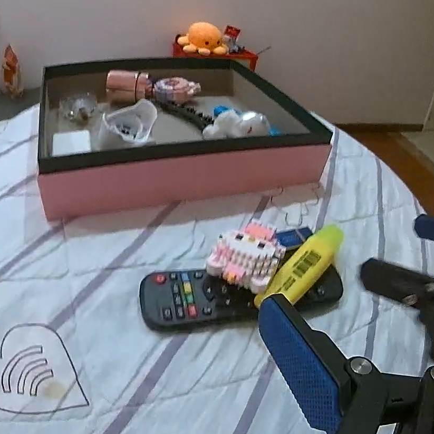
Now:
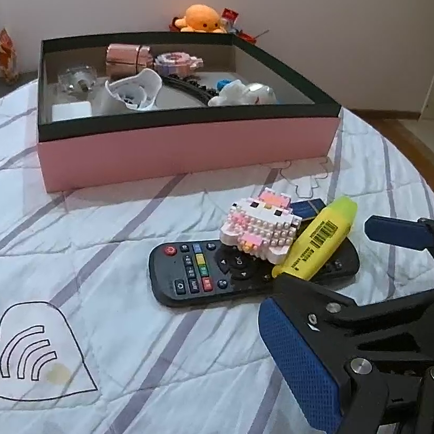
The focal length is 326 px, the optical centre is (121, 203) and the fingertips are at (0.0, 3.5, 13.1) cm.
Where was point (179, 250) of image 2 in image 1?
[168, 278]
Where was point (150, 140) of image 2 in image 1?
[145, 171]
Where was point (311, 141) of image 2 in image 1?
[303, 168]
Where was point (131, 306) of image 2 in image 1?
[122, 330]
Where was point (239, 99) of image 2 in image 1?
[232, 129]
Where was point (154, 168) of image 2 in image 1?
[149, 197]
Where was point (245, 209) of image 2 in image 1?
[230, 241]
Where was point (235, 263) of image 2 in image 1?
[220, 291]
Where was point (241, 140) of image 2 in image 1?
[233, 170]
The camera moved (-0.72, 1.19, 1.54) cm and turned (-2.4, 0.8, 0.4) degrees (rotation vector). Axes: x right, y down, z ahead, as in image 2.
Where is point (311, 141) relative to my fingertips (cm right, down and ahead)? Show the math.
Same point in image 1: (303, 168)
Lens distortion: too large to triangulate
Estimated depth ≈ 27.3 cm
Right of the camera ≈ 18.5 cm
Down from the camera ≈ -6.0 cm
Offset = (right, down, depth) - fingertips = (18.5, -6.0, 27.3) - (0.0, 3.5, 13.1) = (18.5, -9.5, 14.2) cm
Is that point where the fingertips would close? no
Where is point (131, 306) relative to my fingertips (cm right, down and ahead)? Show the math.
Same point in image 1: (122, 330)
Lens distortion: small
Without the rotation = (122, 330) rotated by (2.4, -0.8, -0.4) degrees = (118, 315)
Disparity in x = 118 - 131 = -13 px
Pixels from centre = 118 - 121 = -3 px
Depth = (focal length · move right - pixels from centre · move ahead) / disparity = (326 · (-0.72) - (-3) · 1.54) / (-13) = (-234.72 - (-4.62)) / (-13) = -230.1 / (-13) = 17.7 cm
Right of the camera ≈ 0.6 cm
Down from the camera ≈ 5.8 cm
Offset = (right, down, depth) - fingertips = (0.6, 5.8, 17.7) - (0.0, 3.5, 13.1) = (0.6, 2.3, 4.6) cm
Is that point where the fingertips would close? no
